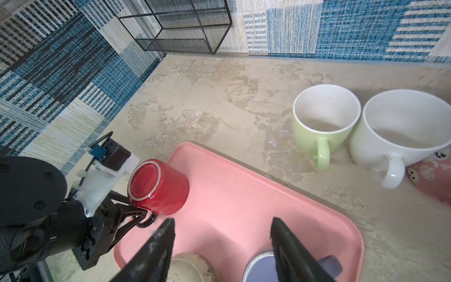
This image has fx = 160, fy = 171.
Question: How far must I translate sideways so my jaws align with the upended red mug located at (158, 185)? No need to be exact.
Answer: Just about 4 in left.

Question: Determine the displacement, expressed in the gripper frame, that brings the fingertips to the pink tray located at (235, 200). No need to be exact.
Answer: The gripper should go 1 in right, 6 in down and 6 in forward.

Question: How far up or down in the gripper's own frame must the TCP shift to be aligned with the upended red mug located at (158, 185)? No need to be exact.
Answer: It's 4 in down.

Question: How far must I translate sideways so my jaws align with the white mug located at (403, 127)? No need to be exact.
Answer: Just about 11 in right.

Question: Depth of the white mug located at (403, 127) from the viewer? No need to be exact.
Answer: 9 in from the camera.

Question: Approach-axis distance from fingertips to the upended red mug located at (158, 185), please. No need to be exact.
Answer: 6 in along the approach axis.

